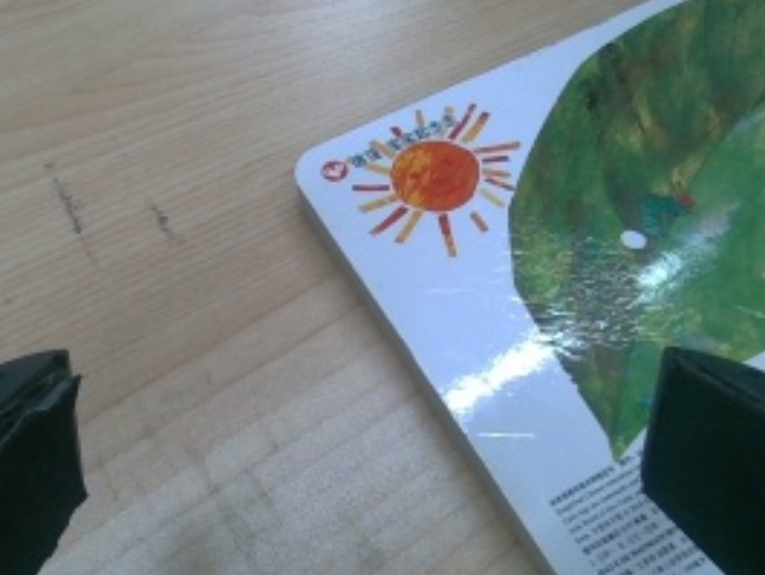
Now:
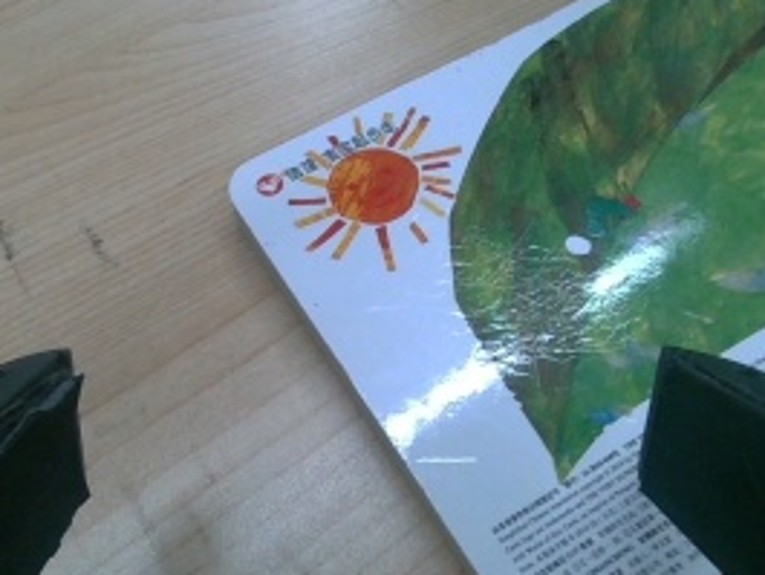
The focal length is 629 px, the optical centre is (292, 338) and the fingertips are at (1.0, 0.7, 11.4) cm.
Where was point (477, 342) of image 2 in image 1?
[535, 326]
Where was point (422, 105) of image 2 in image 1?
[483, 101]
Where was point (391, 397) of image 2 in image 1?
[452, 374]
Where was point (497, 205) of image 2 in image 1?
[555, 198]
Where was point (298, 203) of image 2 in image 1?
[362, 189]
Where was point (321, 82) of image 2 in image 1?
[381, 76]
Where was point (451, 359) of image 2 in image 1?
[510, 341]
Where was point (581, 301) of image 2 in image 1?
[636, 293]
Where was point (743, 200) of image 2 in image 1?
out of view
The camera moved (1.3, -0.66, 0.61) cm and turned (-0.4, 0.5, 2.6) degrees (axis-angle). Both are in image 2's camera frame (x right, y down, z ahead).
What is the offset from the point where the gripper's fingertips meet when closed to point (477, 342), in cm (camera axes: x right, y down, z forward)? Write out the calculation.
Same point in image 1: (535, 326)
Lens distortion: small
Corrected for the turn = (535, 326) rotated by (0.4, -0.5, -2.6) degrees = (528, 311)
Shift in x = 528 - 477 = 51 px
Pixels from centre = 528 - 292 = 236 px
Depth = (focal length * move right - pixels from centre * move ahead) / shift = (629 * 1.3 - 236 * 0.61) / 51 = (817.7 - 143.96) / 51 = 673.74 / 51 = 13.2 cm
Right of the camera = (x - centre x) * depth / focal length = (477 - 292) * 13.2 / 629 = 3.9 cm
Down from the camera = (y - centre y) * depth / focal length = (342 - 338) * 13.2 / 629 = 0.1 cm
From the fingertips = (right, down, depth) - fingertips = (3.9, 0.1, 13.2) - (1.0, 0.7, 11.4) = (2.9, -0.6, 1.8) cm
If I closed now, would that point be between the fingertips? no
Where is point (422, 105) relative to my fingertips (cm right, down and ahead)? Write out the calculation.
Same point in image 1: (483, 101)
Lens distortion: small
Corrected for the turn = (483, 101) rotated by (0.4, -0.5, -2.6) degrees = (466, 88)
Shift in x = 466 - 422 = 44 px
Pixels from centre = 466 - 292 = 174 px
Depth = (focal length * move right - pixels from centre * move ahead) / shift = (629 * 1.3 - 174 * 0.61) / 44 = (817.7 - 106.14) / 44 = 711.56 / 44 = 16.2 cm
Right of the camera = (x - centre x) * depth / focal length = (422 - 292) * 16.2 / 629 = 3.3 cm
Down from the camera = (y - centre y) * depth / focal length = (105 - 338) * 16.2 / 629 = -6.0 cm
From the fingertips = (right, down, depth) - fingertips = (3.3, -6.0, 16.2) - (1.0, 0.7, 11.4) = (2.3, -6.7, 4.8) cm
If I closed now, would that point be between the fingertips? no
